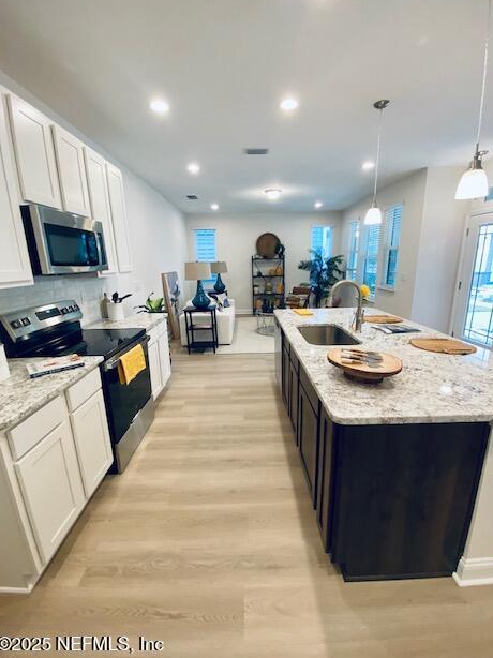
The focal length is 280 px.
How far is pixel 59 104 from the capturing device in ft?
7.93

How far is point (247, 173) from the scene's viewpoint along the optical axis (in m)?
4.34

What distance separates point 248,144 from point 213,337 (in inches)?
109

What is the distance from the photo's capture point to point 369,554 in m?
1.28

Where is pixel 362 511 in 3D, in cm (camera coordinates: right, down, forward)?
(51, 80, 122)

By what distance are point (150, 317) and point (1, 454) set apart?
213cm

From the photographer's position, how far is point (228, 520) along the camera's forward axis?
1680 mm

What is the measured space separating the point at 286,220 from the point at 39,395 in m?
7.58

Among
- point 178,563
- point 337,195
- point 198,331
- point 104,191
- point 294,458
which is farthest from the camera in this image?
point 337,195

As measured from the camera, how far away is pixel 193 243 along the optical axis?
7962mm

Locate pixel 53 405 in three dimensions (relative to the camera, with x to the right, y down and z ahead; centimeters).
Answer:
(-94, 37, 137)

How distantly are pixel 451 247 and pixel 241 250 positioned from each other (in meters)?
5.00

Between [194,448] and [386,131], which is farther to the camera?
[386,131]

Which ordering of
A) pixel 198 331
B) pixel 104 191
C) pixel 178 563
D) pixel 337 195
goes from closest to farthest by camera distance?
pixel 178 563 < pixel 104 191 < pixel 198 331 < pixel 337 195

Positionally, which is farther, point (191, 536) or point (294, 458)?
point (294, 458)

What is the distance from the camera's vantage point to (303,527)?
5.31 ft

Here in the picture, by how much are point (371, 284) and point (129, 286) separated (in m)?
4.93

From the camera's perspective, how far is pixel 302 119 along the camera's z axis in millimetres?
2697

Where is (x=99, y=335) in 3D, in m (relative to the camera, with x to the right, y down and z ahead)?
(-1.24, 0.06, 2.38)

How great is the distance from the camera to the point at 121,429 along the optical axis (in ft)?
6.73

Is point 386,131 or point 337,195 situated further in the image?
point 337,195

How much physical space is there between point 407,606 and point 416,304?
13.7 feet

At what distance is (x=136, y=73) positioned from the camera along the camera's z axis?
6.54 feet
